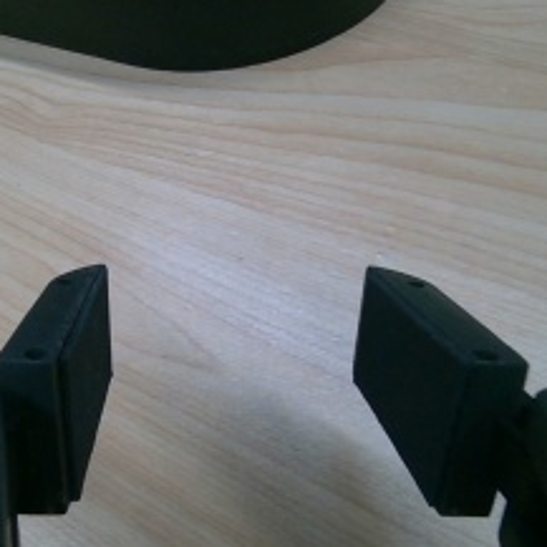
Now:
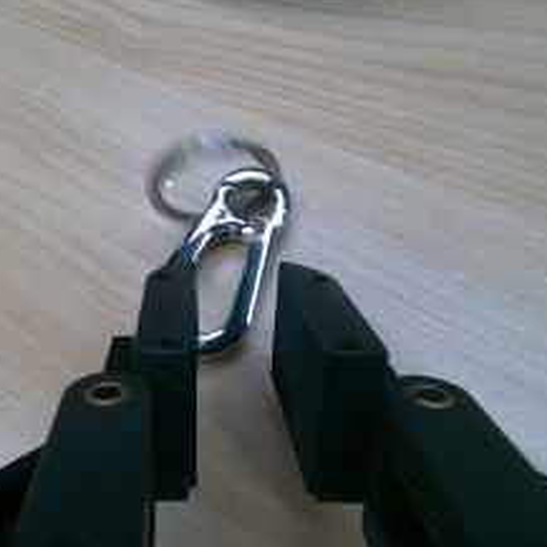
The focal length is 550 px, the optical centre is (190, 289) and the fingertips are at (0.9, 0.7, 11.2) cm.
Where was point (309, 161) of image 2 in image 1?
[173, 205]
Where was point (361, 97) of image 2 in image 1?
[220, 152]
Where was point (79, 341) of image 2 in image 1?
out of view
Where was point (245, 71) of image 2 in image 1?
[129, 138]
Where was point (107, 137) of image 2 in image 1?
[14, 196]
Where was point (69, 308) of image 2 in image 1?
out of view
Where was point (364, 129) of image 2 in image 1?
[219, 177]
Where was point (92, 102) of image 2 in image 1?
[5, 168]
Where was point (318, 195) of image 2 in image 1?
[177, 231]
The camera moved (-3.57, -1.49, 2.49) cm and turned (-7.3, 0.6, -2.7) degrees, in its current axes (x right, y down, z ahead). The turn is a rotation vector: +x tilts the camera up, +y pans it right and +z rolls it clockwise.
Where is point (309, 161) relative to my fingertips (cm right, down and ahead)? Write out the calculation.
Match in image 1: (173, 205)
Lens distortion: small
Corrected for the turn = (173, 205) rotated by (7.3, -0.6, 2.7) degrees = (172, 131)
Disparity in x = 172 − 309 = -137 px
Pixels from centre = 172 − 190 = -18 px
Depth = (focal length × move right − pixels from centre × move ahead) / disparity = (550 × (-3.57) − (-18) × 2.49) / (-137) = (-1963.5 − (-44.82)) / (-137) = -1918.68 / (-137) = 14.0 cm
Right of the camera = (x − centre x) × depth / focal length = (309 − 190) × 14.0 / 550 = 3.0 cm
Down from the camera = (y − centre y) × depth / focal length = (161 − 289) × 14.0 / 550 = -3.3 cm
Offset = (right, down, depth) − fingertips = (3.0, -3.3, 14.0) − (0.9, 0.7, 11.2) = (2.1, -4.0, 2.8) cm
Would the fingertips close on that exact spot? no
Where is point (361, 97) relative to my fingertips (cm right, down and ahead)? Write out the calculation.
Match in image 1: (220, 152)
Lens distortion: small
Corrected for the turn = (220, 152) rotated by (7.3, -0.6, 2.7) degrees = (224, 76)
Disparity in x = 224 − 361 = -137 px
Pixels from centre = 224 − 190 = 34 px
Depth = (focal length × move right − pixels from centre × move ahead) / disparity = (550 × (-3.57) − 34 × 2.49) / (-137) = (-1963.5 − 84.66) / (-137) = -2048.16 / (-137) = 15.0 cm
Right of the camera = (x − centre x) × depth / focal length = (361 − 190) × 15.0 / 550 = 4.7 cm
Down from the camera = (y − centre y) × depth / focal length = (97 − 289) × 15.0 / 550 = -5.2 cm
Offset = (right, down, depth) − fingertips = (4.7, -5.2, 15.0) − (0.9, 0.7, 11.2) = (3.8, -5.9, 3.8) cm
Would the fingertips close on that exact spot? no
